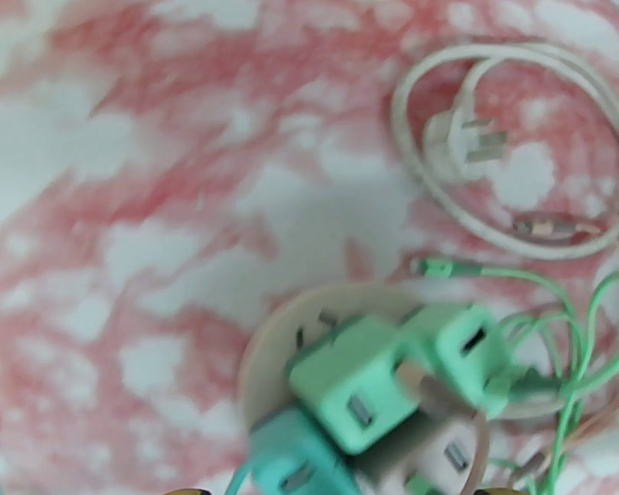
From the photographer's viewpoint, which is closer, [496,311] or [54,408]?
[54,408]

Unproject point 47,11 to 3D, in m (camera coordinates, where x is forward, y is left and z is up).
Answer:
(0.222, 0.139, 0.124)

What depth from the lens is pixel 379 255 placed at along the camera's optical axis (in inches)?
9.58

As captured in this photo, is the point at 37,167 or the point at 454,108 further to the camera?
the point at 454,108

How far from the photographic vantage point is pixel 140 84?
0.229 meters

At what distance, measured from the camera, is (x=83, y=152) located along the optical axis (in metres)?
0.220

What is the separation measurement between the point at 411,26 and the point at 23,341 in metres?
0.254

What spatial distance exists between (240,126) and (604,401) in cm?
25.9

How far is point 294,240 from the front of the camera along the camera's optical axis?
0.236 meters

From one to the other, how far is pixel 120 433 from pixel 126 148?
0.423 ft

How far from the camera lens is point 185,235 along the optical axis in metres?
0.226

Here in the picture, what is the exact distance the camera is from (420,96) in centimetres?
25.8

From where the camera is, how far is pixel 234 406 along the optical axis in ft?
0.729

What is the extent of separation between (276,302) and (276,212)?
4.1 cm

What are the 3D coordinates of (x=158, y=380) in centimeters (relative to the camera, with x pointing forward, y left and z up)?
(21.7, 6.7, -5.8)

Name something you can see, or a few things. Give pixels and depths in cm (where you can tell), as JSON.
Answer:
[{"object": "pink plug", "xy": [435, 461], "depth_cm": 15.8}, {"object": "light green plug", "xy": [355, 386], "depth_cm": 15.5}, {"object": "teal plug", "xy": [298, 477], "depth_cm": 15.3}, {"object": "round socket", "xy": [259, 354]}]

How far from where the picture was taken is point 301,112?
0.799 ft

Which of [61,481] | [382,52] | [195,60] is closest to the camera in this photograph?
[61,481]
